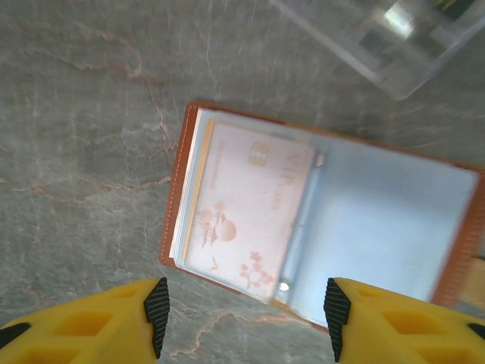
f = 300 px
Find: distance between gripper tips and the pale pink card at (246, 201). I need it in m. Close to 0.070 m.
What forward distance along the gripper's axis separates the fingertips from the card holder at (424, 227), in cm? Roughly 4.6 cm ahead of the tips.
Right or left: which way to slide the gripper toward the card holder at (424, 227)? I'm going with right.
